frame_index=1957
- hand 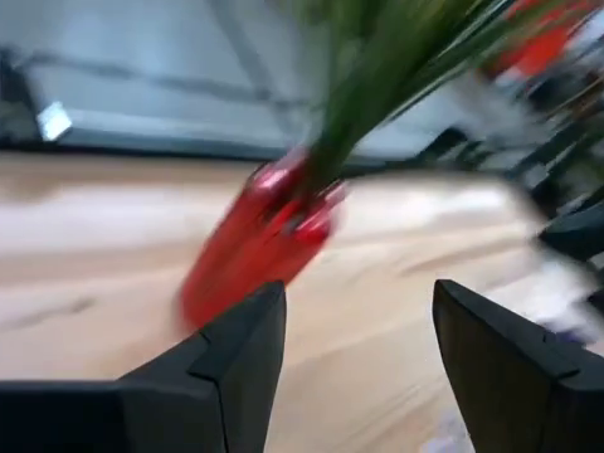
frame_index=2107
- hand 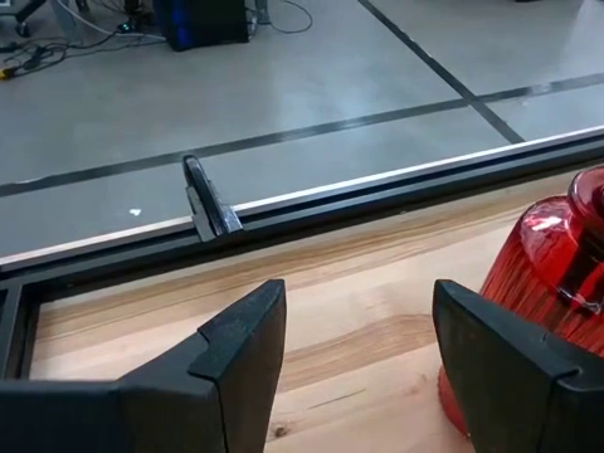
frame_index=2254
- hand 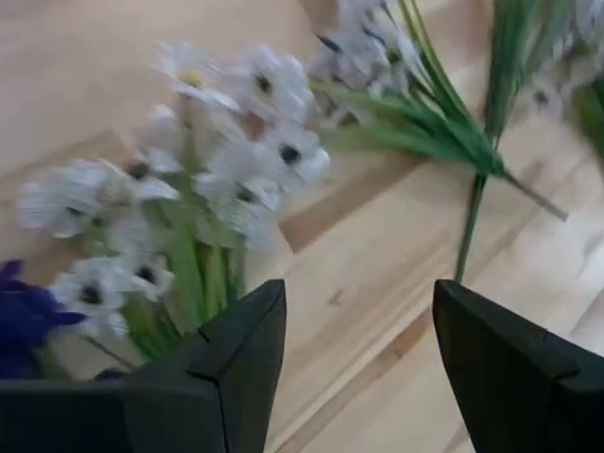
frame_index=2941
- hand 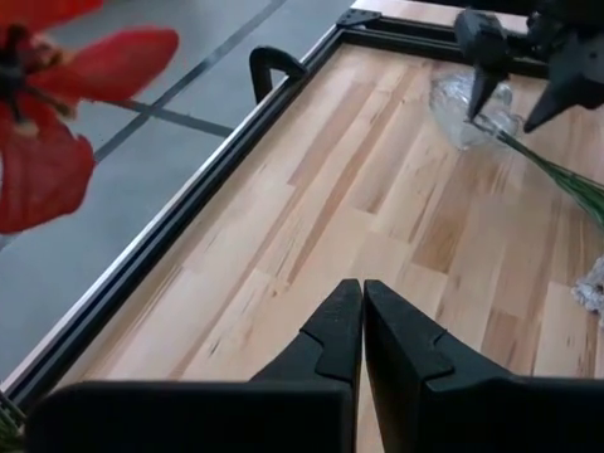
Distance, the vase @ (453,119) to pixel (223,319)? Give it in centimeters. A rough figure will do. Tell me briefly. Looks like 35 cm.
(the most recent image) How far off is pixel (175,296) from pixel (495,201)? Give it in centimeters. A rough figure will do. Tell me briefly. roughly 35 cm
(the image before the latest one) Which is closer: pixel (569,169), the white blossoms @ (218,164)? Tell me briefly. Going with the white blossoms @ (218,164).
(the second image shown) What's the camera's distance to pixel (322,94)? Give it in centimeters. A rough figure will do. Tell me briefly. About 206 cm from the camera.
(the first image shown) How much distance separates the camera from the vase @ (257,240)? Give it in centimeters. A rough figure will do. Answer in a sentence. The camera is 20 cm from the vase @ (257,240).
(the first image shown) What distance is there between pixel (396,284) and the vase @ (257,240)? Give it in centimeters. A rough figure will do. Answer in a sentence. It's about 22 cm.
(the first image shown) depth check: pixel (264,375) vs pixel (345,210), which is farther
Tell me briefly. pixel (345,210)
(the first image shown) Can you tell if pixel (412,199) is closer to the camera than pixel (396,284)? No
